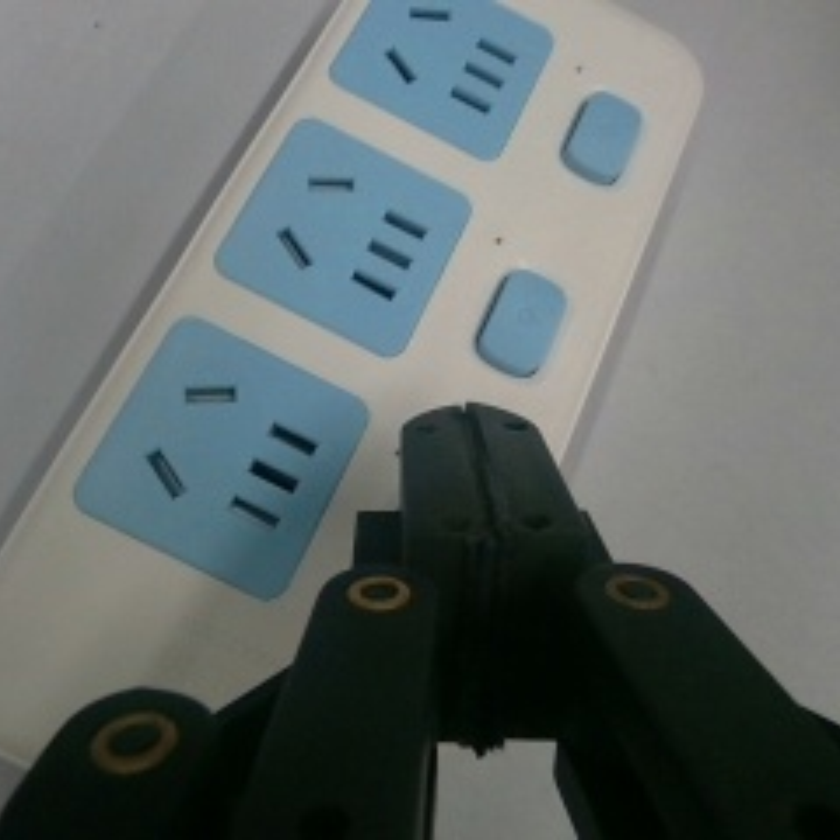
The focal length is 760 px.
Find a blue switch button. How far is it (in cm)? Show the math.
Position in the image: (523, 320)
Opposite edges: (492, 311), (553, 337)
Span in the image = √((553 − 492)² + (337 − 311)²) = 66 px
True span ≈ 1.1 cm
Distance = focal length × true span / span in the image = 760 × 1.1 / 66 = 12.7 cm
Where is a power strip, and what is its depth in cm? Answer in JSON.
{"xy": [400, 285], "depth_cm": 12.9}
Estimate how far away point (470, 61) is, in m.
0.142
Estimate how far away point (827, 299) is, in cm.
17.8
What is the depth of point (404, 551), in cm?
7.8
